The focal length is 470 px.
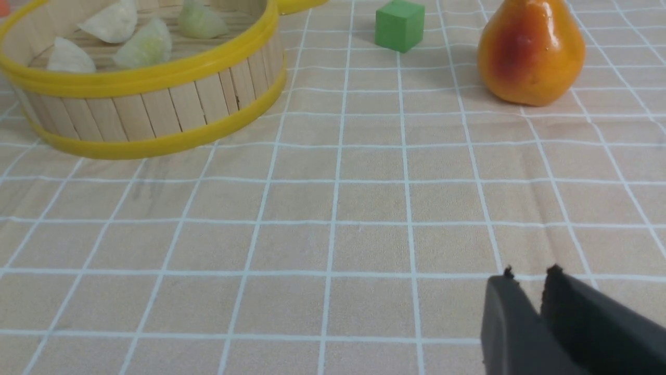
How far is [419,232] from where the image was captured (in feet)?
0.963

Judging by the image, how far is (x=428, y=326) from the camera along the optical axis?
0.806 ft

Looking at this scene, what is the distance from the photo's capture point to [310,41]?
491mm

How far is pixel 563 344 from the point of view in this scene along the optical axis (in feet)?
0.316

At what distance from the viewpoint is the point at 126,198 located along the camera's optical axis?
327 millimetres

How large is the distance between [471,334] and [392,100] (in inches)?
8.83

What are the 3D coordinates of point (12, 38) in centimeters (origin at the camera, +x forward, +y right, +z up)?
(38.3, -26.8, 12.8)

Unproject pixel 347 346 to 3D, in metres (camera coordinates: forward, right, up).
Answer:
(0.240, 0.002, -0.076)

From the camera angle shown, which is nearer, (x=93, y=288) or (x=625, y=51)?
(x=93, y=288)

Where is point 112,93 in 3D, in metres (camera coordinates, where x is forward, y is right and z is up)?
(0.321, -0.156, 0.069)

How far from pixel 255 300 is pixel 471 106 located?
0.796 feet

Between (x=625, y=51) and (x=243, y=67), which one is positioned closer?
(x=243, y=67)

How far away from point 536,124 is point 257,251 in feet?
0.778

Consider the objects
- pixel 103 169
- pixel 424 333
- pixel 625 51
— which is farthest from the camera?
pixel 625 51

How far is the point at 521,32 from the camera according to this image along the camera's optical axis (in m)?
0.350

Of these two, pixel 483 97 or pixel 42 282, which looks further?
pixel 483 97

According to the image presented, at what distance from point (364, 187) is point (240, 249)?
0.094m

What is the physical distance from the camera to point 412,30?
46.0 cm

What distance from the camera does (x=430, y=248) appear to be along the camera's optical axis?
0.284 metres

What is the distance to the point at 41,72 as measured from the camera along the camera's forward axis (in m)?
0.323

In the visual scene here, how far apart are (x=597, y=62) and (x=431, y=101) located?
168mm

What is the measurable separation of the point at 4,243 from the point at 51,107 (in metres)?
0.101

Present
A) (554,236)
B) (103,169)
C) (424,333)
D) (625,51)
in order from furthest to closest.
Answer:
(625,51) → (103,169) → (554,236) → (424,333)
